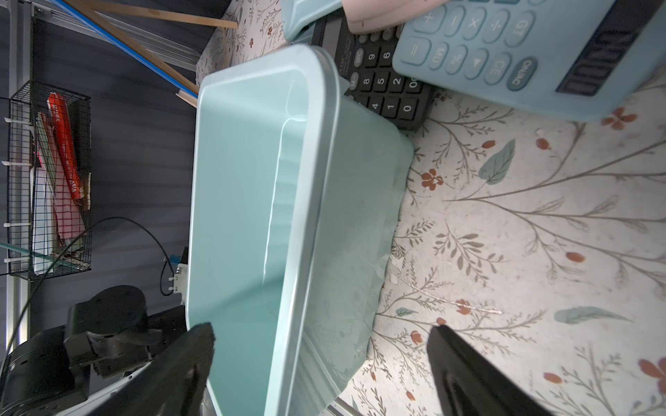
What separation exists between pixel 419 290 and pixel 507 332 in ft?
0.227

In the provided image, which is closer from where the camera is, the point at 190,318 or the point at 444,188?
the point at 444,188

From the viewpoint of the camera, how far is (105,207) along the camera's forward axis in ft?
2.062

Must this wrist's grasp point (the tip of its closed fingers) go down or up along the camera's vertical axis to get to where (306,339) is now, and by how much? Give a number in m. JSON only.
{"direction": "down", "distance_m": 0.033}

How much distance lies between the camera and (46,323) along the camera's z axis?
1.810 ft

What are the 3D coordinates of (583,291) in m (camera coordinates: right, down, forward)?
(0.165, 0.052, 0.147)

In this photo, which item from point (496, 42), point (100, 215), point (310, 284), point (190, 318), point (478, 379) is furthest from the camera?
point (100, 215)

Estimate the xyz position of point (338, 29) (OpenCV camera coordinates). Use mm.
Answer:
(18, -181, 260)

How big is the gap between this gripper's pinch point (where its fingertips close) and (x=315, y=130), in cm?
8.6

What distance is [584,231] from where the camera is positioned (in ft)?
0.482

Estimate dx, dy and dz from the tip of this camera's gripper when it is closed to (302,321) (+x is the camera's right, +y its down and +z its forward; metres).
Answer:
(-0.012, 0.013, 0.039)

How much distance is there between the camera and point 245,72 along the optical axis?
166 millimetres

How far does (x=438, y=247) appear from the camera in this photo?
0.213 m

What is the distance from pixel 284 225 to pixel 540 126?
292 millimetres

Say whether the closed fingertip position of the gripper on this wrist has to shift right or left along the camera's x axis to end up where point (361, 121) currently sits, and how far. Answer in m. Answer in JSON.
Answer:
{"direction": "right", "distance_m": 0.025}

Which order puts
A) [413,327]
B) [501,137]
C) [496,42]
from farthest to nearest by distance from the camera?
[413,327] → [501,137] → [496,42]

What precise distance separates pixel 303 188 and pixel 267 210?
8.90 inches

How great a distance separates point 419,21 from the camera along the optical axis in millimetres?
187

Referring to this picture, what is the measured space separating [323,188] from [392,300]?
0.593 ft

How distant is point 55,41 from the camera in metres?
0.582

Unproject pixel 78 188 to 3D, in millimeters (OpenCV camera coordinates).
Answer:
(-513, -29, 489)

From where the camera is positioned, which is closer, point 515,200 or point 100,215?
point 515,200

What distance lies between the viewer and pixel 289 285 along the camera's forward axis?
0.428 ft

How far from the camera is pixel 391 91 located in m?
0.222

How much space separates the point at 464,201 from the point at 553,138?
0.066 m

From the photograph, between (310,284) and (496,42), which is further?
(496,42)

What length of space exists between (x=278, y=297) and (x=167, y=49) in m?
0.789
